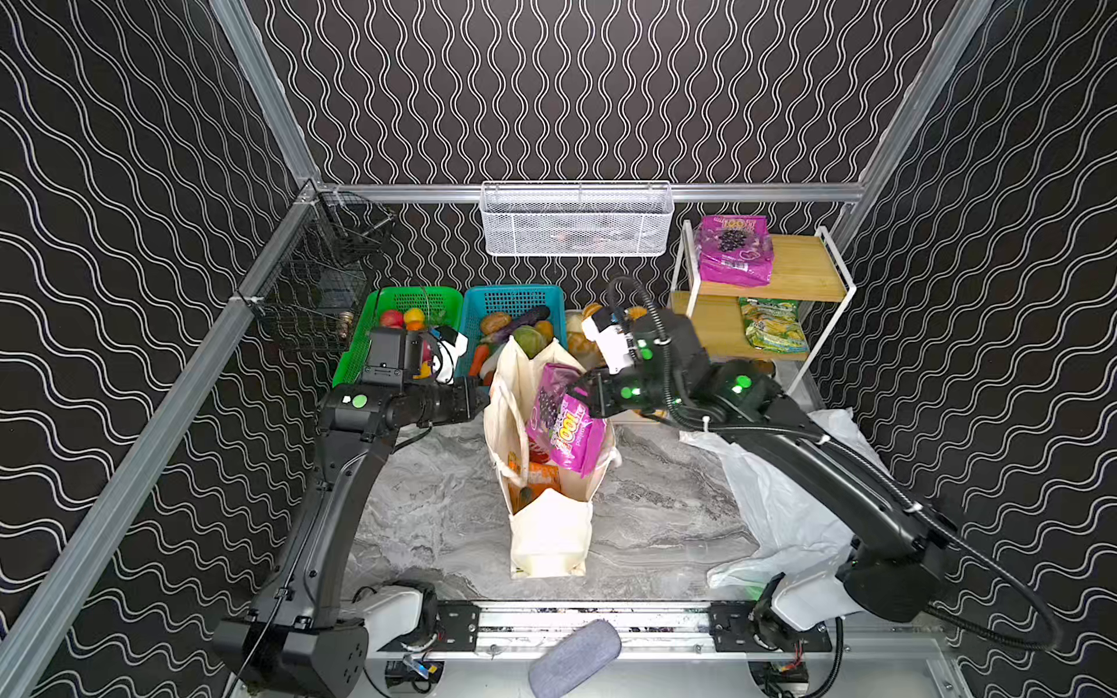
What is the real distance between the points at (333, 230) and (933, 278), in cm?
121.0
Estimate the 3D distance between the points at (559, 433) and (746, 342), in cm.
53.5
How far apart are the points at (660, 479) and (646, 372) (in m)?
0.502
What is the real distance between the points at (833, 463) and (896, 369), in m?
0.587
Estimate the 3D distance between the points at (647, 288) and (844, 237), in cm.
47.0
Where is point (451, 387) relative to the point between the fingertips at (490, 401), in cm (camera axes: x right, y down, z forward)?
-4.1, -2.7, -9.0
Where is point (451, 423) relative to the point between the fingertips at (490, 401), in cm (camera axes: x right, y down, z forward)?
-4.1, 2.4, -9.1
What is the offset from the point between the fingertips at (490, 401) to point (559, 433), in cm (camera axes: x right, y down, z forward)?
11.5, 4.4, -5.2
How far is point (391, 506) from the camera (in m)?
0.899
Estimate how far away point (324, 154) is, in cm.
90.2
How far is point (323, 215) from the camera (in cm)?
94.3
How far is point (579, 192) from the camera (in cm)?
92.5
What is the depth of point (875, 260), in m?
0.936
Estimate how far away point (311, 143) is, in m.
0.884
